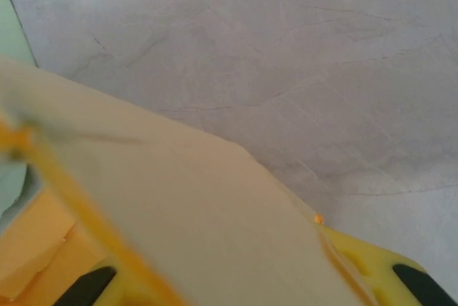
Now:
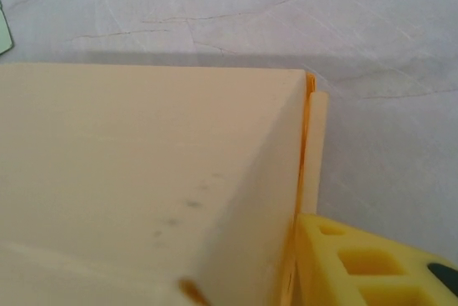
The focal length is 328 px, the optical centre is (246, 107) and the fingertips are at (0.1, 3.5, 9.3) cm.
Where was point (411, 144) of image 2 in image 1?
[386, 240]
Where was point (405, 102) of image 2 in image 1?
[382, 200]
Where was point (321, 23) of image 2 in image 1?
[312, 118]
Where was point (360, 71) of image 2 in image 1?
[344, 168]
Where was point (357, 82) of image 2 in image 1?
[342, 179]
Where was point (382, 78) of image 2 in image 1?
[364, 176]
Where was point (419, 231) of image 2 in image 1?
out of view
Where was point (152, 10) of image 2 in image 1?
[168, 98]
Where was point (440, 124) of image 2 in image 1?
[412, 223]
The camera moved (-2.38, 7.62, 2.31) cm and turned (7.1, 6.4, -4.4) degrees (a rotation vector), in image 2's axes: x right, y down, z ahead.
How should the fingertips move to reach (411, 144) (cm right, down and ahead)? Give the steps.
Same point in image 1: (386, 240)
Lens distortion: small
With the camera's turn undone = (386, 240) rotated by (-7.1, -6.4, 4.4) degrees = (339, 293)
Parallax in y = 293 - 144 = 149 px
Pixels from centre = 293 - 107 = 186 px
Depth = (focal length × move down - pixels from centre × move ahead) / parallax = (328 × 7.62 - 186 × 2.31) / 149 = (2499.36 - 429.66) / 149 = 2069.7 / 149 = 13.9 cm
Right of the camera = (x - centre x) × depth / focal length = (411 - 246) × 13.9 / 328 = 7.0 cm
Down from the camera = (y - centre y) × depth / focal length = (144 - 107) × 13.9 / 328 = 1.6 cm
From the fingertips = (right, down, depth) - fingertips = (7.0, 1.6, 13.9) - (0.1, 3.5, 9.3) = (6.9, -1.9, 4.6) cm
Would closing now pinch that exact spot? no
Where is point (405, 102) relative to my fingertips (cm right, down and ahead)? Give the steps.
Same point in image 1: (382, 200)
Lens distortion: small
With the camera's turn undone = (382, 200) rotated by (-7.1, -6.4, 4.4) degrees = (337, 250)
Parallax in y = 250 - 102 = 148 px
Pixels from centre = 250 - 107 = 143 px
Depth = (focal length × move down - pixels from centre × move ahead) / parallax = (328 × 7.62 - 143 × 2.31) / 148 = (2499.36 - 330.33) / 148 = 2169.03 / 148 = 14.7 cm
Right of the camera = (x - centre x) × depth / focal length = (405 - 246) × 14.7 / 328 = 7.1 cm
Down from the camera = (y - centre y) × depth / focal length = (102 - 107) × 14.7 / 328 = -0.2 cm
From the fingertips = (right, down, depth) - fingertips = (7.1, -0.2, 14.7) - (0.1, 3.5, 9.3) = (7.0, -3.7, 5.4) cm
Would closing now pinch that exact spot? no
